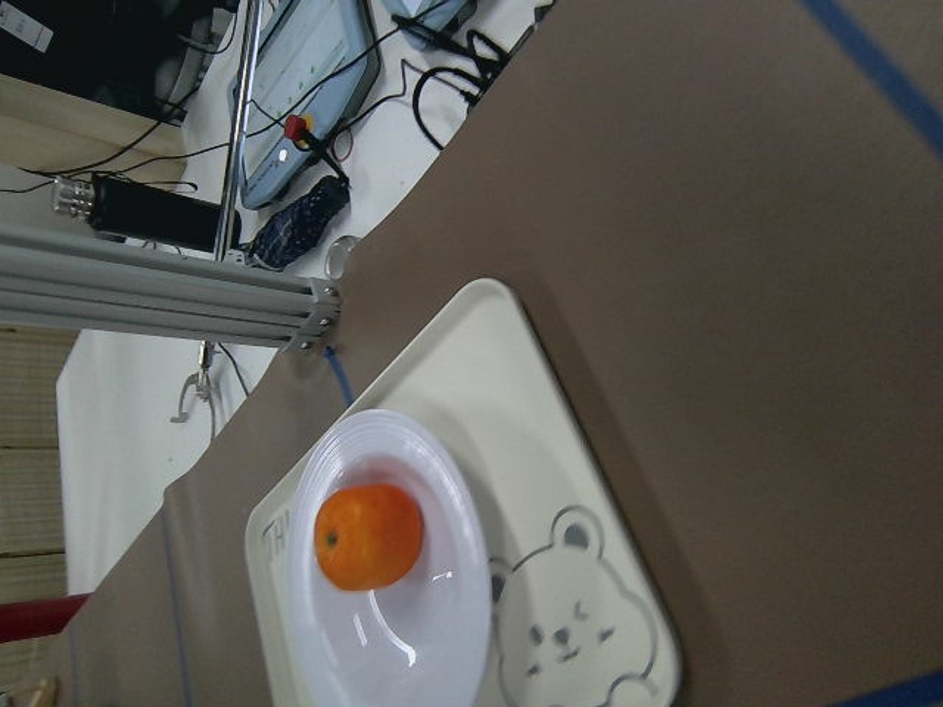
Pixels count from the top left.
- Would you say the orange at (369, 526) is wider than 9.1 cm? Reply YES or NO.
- NO.
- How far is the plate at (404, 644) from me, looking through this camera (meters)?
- 0.470 m.
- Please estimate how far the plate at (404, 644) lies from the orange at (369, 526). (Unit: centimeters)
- 10.0 cm.
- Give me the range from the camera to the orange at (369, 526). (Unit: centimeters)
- 43.4 cm.
